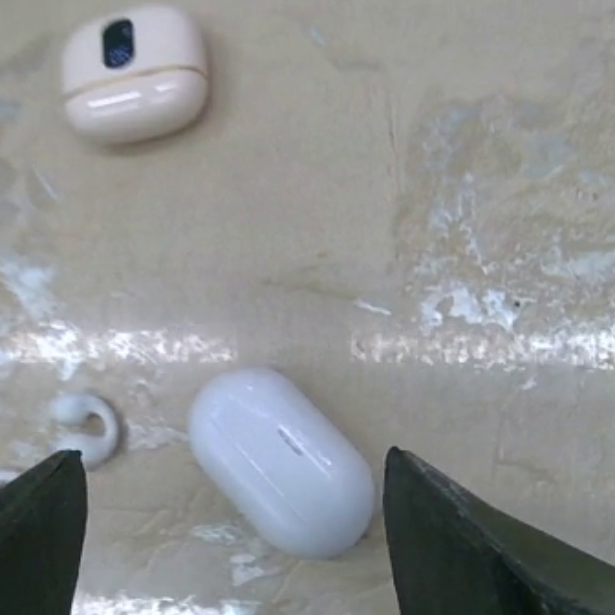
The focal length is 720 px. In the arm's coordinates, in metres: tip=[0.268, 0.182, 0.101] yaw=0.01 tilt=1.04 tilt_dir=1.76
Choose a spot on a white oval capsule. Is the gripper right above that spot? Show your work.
White oval capsule: at (295, 478)
Spot straight below the gripper: (301, 472)
Gap right in the picture ≈ -0.002 m
Gap up in the picture ≈ -0.002 m
Picture right, in the arm's axes = (cos(yaw), sin(yaw)) = (cos(0.01), sin(0.01)) = (1.000, 0.010)
Picture up, in the arm's axes = (-sin(yaw), cos(yaw)) = (-0.010, 1.000)
Move = gap right × picture right + gap up × picture up = -0.002 × (1.000, 0.010) + (-0.002) × (-0.010, 1.000) = (-0.002, -0.002) m
Goal = tip + move = (0.268, 0.182) + (-0.002, -0.002) = (0.266, 0.180) m
Distance to move = √((-0.002)² + (-0.002)²) = 0.003 m
Lined up (within 0.02 m)? 0.003 < 0.02, so yes
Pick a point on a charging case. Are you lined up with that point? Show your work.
Charging case: at (134, 63)
Spot straight below the gripper: (301, 472)
Gap right in the picture ≈ -0.055 m
Gap up in the picture ≈ 0.137 m
Picture right, in the arm's axes = (cos(yaw), sin(yaw)) = (cos(0.01), sin(0.01)) = (1.000, 0.010)
Picture up, in the arm's axes = (-sin(yaw), cos(yaw)) = (-0.010, 1.000)
Move = gap right × picture right + gap up × picture up = -0.055 × (1.000, 0.010) + 0.137 × (-0.010, 1.000) = (-0.056, 0.136) m
Goal = tip + move = (0.268, 0.182) + (-0.056, 0.136) = (0.212, 0.318) m
Distance to move = √((-0.056)² + 0.136²) = 0.147 m
Lined up (within 0.02 m)? 0.147 ≥ 0.02, so no
